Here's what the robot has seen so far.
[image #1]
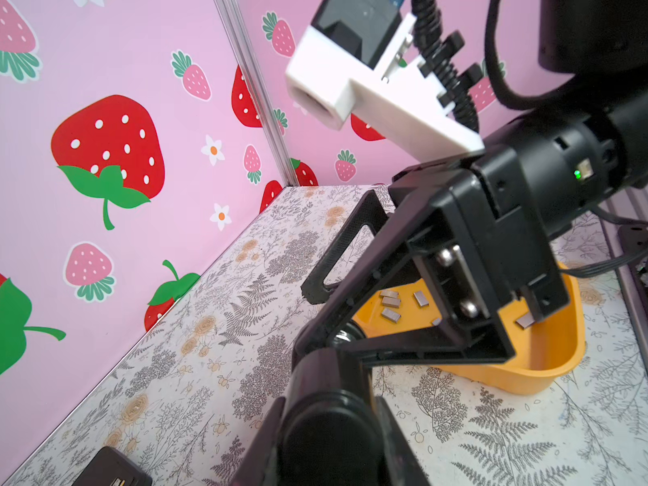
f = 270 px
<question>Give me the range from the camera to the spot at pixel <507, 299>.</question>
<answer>9.8 centimetres.</answer>
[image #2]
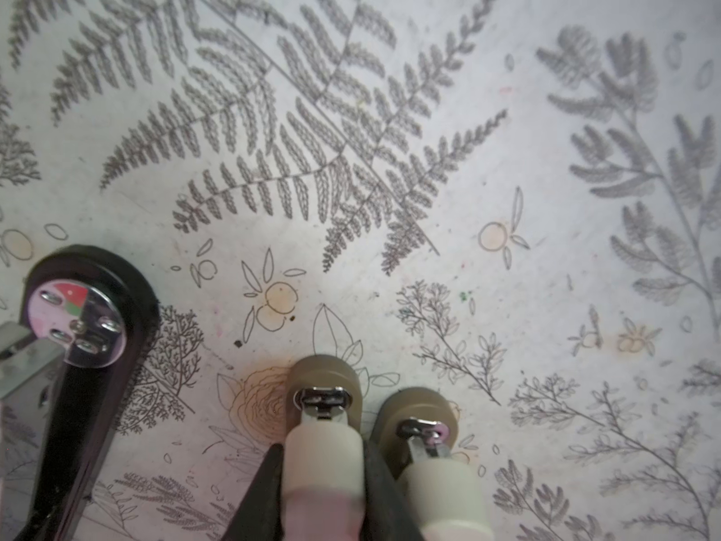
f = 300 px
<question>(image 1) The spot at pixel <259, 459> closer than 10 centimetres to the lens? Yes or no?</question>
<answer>Yes.</answer>
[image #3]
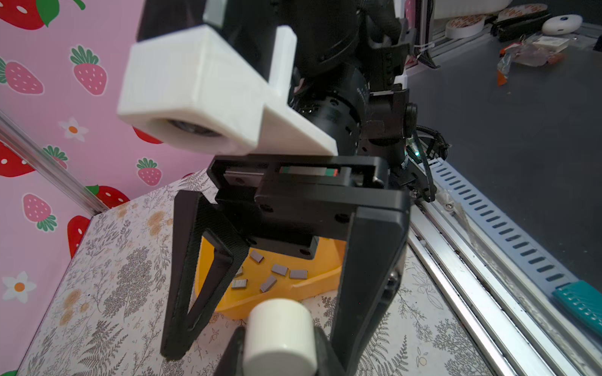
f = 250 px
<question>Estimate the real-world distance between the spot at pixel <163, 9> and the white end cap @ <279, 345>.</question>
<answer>8.7 centimetres.</answer>
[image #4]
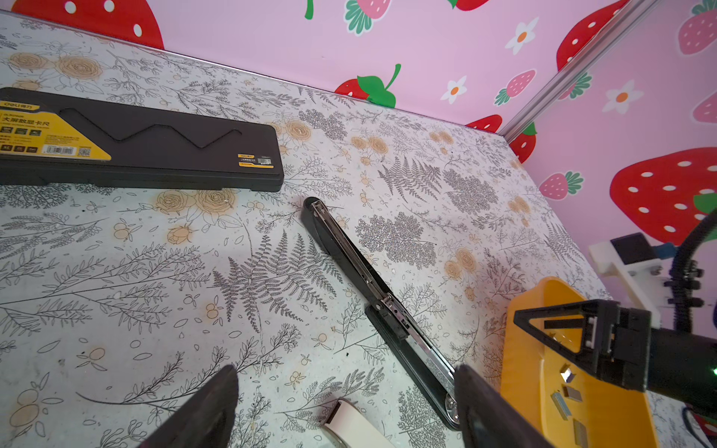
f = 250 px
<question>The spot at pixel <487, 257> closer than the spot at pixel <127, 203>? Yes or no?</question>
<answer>No.</answer>
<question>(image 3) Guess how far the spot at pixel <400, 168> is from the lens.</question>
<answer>46.1 centimetres.</answer>
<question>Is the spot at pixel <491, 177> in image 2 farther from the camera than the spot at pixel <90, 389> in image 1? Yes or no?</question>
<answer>No.</answer>
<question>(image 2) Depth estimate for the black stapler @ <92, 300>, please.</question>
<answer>7.8 centimetres.</answer>
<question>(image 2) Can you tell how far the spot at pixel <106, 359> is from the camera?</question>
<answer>8.4 centimetres.</answer>
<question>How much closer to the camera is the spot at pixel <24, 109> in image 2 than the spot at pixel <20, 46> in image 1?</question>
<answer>34.0 centimetres.</answer>
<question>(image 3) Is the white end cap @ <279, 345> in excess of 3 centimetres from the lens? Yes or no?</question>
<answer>Yes.</answer>
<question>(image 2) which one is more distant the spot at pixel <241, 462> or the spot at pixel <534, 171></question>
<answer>The spot at pixel <241, 462>.</answer>
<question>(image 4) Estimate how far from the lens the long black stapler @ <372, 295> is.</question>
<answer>27.6 centimetres.</answer>
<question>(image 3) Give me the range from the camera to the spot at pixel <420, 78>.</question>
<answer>67.4 centimetres.</answer>
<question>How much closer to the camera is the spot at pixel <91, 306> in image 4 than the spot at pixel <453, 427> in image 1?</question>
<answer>7.6 centimetres.</answer>
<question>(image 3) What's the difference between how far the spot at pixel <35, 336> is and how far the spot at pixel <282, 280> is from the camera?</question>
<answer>8.3 centimetres.</answer>
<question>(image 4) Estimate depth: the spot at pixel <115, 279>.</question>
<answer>21.5 centimetres.</answer>
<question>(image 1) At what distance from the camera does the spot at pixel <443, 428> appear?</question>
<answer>27.9 centimetres.</answer>
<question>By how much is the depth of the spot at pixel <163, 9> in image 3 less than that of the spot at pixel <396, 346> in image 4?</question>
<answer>21.2 centimetres.</answer>
